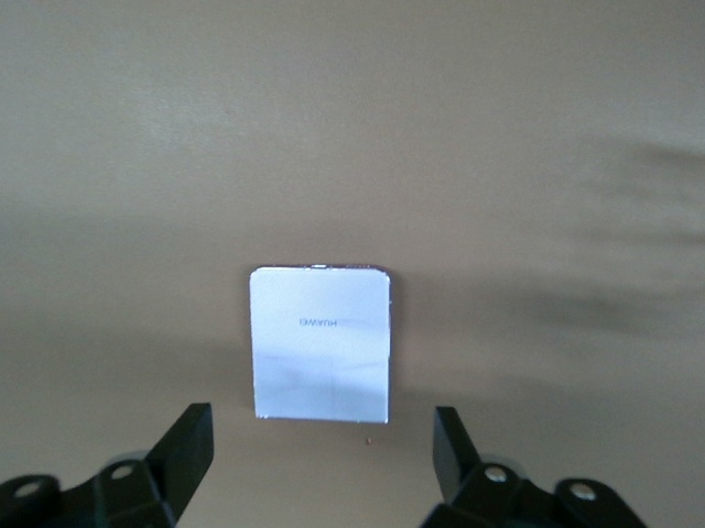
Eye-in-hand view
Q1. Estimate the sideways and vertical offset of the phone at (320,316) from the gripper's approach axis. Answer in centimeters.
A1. The gripper should go 0.7 centimeters to the left and 2.5 centimeters up.

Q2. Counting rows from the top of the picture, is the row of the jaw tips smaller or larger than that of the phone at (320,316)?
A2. The row number is larger for the jaw tips.

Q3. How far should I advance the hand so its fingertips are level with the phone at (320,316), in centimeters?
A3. I'd say 6.6 centimeters.

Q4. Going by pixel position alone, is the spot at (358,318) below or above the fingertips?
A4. The spot at (358,318) appears above the fingertips in the picture.

